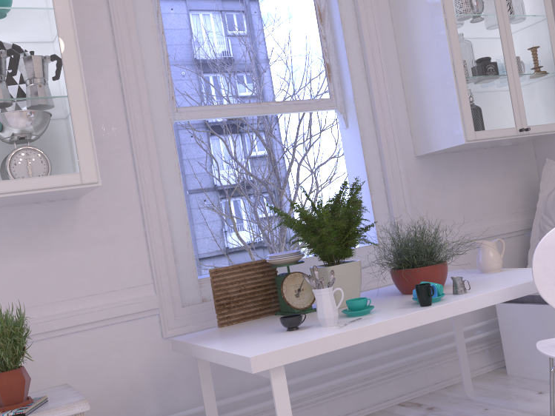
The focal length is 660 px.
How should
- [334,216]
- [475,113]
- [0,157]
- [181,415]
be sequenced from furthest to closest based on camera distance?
[475,113], [181,415], [334,216], [0,157]

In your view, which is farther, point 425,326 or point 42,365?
point 425,326

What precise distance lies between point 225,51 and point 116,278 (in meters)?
1.26

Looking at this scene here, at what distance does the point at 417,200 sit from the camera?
11.7 ft

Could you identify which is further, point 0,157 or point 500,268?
point 500,268

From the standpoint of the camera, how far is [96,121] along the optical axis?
9.21 ft

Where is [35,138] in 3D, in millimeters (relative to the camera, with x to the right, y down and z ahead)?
(-841, -240, 2305)

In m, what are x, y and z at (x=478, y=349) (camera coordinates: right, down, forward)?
(1.12, 0.79, 3.64)

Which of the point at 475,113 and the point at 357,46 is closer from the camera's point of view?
the point at 475,113

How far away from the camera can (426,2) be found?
335 centimetres

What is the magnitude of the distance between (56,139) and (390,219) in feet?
6.03

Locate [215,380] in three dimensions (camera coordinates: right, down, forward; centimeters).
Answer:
(-28, 77, 293)

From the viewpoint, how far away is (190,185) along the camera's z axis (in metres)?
6.53

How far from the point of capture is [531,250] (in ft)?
12.4

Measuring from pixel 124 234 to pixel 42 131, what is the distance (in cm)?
64

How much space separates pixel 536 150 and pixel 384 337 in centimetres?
159

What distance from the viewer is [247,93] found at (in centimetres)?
332

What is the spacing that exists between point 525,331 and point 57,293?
2.27m

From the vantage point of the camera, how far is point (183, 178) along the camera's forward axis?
6498mm

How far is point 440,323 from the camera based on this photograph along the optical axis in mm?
3552

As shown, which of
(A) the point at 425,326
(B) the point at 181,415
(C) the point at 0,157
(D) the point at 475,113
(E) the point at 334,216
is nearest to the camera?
(C) the point at 0,157

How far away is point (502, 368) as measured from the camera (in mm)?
3594

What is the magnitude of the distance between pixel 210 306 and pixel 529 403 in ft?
4.96
